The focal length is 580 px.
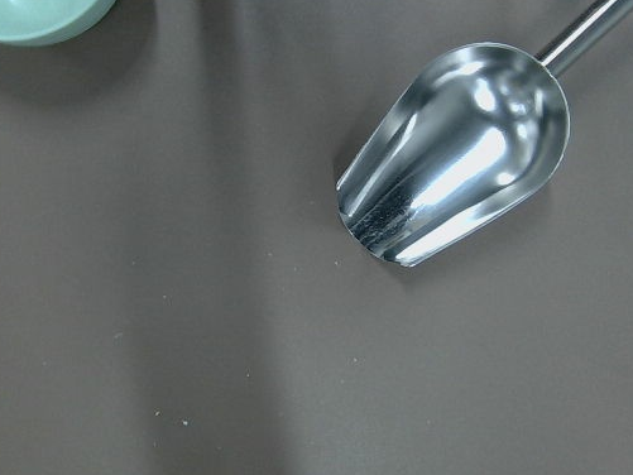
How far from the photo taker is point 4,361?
1.278 feet

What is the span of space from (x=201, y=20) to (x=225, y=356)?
0.738 ft

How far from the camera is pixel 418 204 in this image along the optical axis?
1.214ft

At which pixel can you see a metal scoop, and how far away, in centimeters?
(458, 156), 36.4 centimeters

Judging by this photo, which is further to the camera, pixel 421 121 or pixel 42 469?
pixel 42 469

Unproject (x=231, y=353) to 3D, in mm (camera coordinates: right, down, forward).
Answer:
(-56, 76, 387)

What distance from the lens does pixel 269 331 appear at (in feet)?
1.27

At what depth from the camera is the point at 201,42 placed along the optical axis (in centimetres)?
38.7

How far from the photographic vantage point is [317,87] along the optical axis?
38.6cm

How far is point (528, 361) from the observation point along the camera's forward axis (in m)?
0.38

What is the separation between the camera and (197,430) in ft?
1.27

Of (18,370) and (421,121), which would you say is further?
(18,370)

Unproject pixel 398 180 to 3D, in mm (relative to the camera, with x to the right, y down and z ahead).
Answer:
(52, -36, 370)

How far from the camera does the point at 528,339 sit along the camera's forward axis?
383 millimetres

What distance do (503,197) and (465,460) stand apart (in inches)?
6.75

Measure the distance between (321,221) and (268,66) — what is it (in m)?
0.11

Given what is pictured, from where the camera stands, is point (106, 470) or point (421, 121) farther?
point (106, 470)

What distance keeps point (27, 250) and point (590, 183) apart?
14.77 inches
